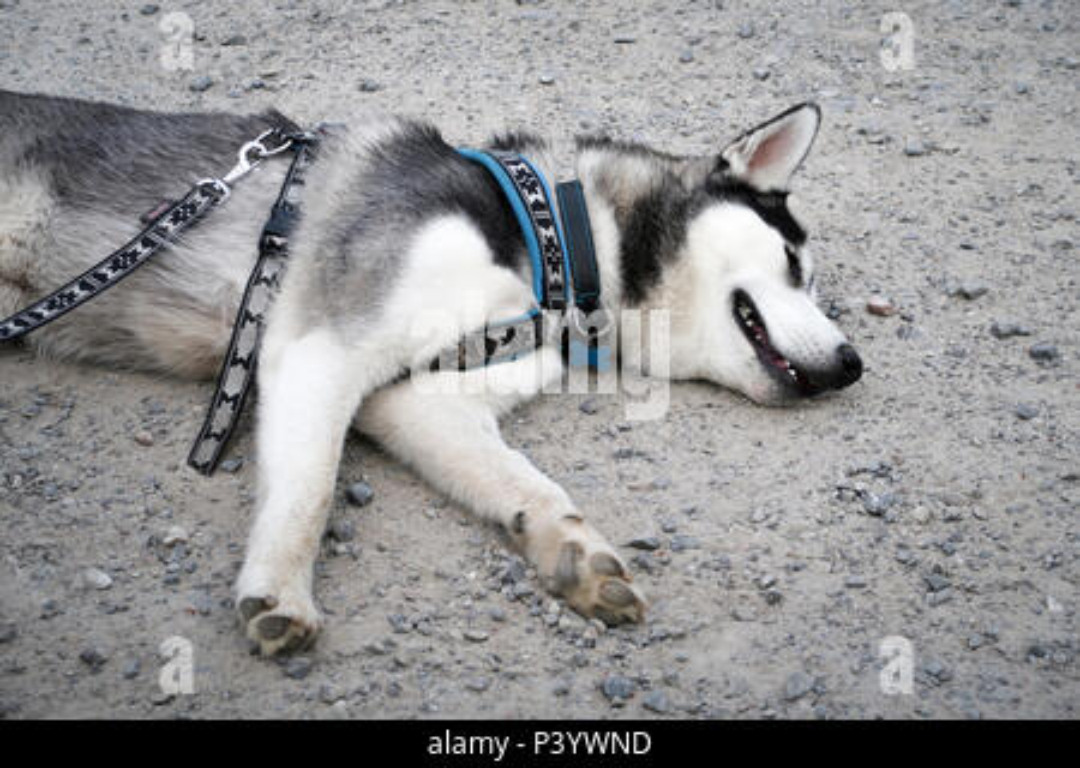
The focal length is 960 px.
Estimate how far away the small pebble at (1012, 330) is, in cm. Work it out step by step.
Endpoints: (989, 330), (1030, 332)
Physical span ≈ 15.2 cm
Apparent span = √((1030 - 989)² + (332 - 330)²) = 41 px
Depth = focal length × physical span / apparent span = 960 × 15.2 / 41 = 355.9 cm
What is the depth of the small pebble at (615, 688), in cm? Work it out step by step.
Endpoints: (599, 688), (637, 688)
Physical span ≈ 8.9 cm
Apparent span = 637 - 599 = 38 px
Depth = focal length × physical span / apparent span = 960 × 8.9 / 38 = 224.8 cm
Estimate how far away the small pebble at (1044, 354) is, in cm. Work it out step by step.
Endpoints: (1028, 352), (1060, 354)
Physical span ≈ 11.8 cm
Apparent span = √((1060 - 1028)² + (354 - 352)²) = 32 px
Depth = focal length × physical span / apparent span = 960 × 11.8 / 32 = 354.0 cm
